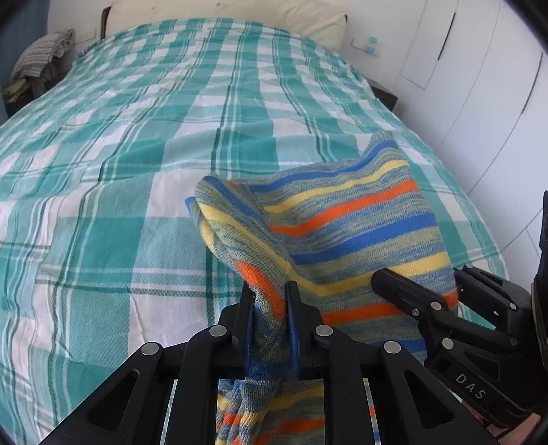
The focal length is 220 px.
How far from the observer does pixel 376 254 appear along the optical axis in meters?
0.151

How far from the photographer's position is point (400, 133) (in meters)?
0.559

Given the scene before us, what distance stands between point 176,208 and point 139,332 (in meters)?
0.144

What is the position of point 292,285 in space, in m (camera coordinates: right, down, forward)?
(0.010, 0.033, 0.115)

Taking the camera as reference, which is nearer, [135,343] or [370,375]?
[370,375]

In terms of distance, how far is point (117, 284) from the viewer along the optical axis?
17.0 centimetres

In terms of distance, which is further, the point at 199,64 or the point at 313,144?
the point at 199,64

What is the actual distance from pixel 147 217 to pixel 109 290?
0.307ft

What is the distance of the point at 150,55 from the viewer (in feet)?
2.412

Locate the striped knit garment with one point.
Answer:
(348, 222)

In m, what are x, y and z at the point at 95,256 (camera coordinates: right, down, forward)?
(-0.190, 0.035, 0.179)

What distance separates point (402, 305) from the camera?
0.110m

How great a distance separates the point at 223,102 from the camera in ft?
1.518

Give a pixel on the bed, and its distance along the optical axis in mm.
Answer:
(134, 164), 265 mm

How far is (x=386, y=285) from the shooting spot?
0.121 meters

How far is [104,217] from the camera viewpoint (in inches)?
8.16

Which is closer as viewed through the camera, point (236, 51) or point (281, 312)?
point (281, 312)

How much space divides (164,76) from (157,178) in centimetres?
62.1

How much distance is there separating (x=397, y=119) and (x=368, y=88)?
1.652 feet
